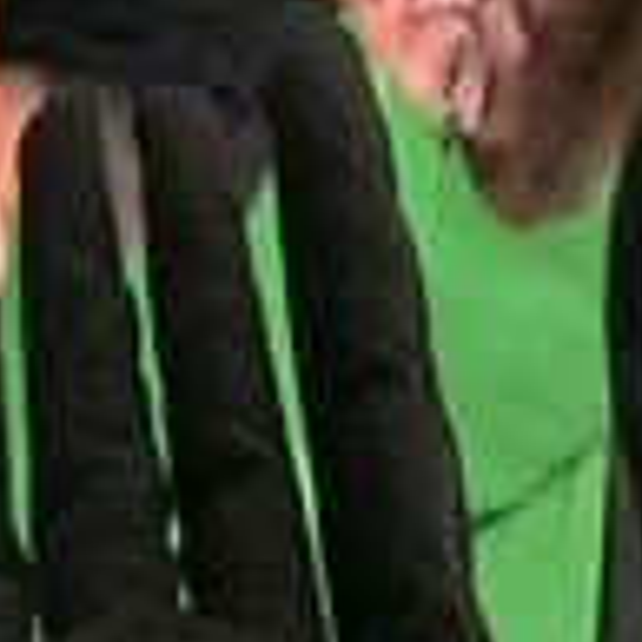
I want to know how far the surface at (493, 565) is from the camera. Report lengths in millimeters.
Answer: 1511 mm
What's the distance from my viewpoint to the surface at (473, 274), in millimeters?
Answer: 1497 mm
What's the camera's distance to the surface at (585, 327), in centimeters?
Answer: 154 cm
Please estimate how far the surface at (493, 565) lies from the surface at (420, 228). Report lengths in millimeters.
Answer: 388 mm
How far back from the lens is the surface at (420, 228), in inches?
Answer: 58 in
